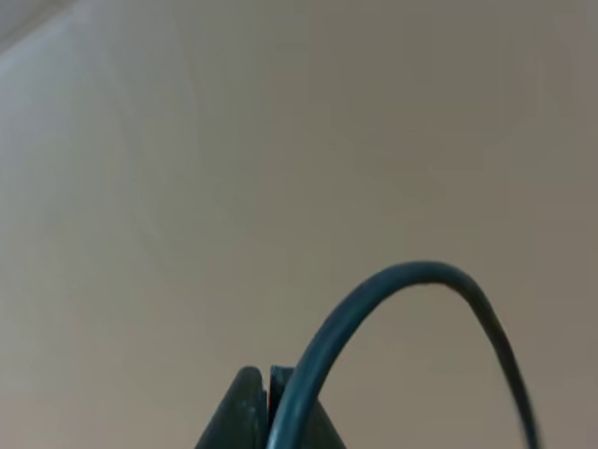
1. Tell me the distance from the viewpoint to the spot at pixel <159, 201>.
0.366 meters
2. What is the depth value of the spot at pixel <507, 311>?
0.319 meters
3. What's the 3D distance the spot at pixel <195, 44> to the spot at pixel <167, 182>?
0.096 meters
